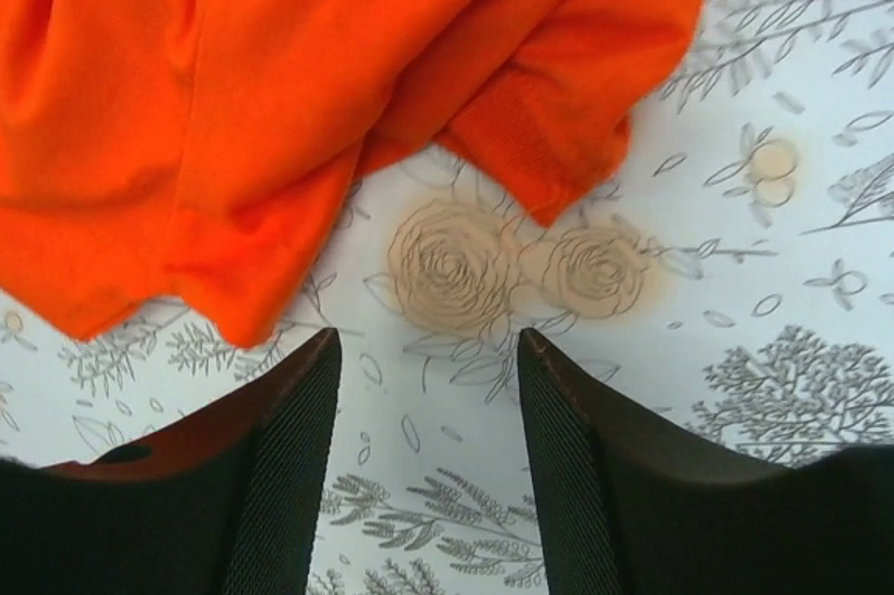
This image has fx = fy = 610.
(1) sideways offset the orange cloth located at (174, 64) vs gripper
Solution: Left by 6.8 centimetres
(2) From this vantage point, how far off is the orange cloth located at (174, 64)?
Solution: 16.2 centimetres
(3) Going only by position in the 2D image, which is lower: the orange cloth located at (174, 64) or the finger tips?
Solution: The finger tips
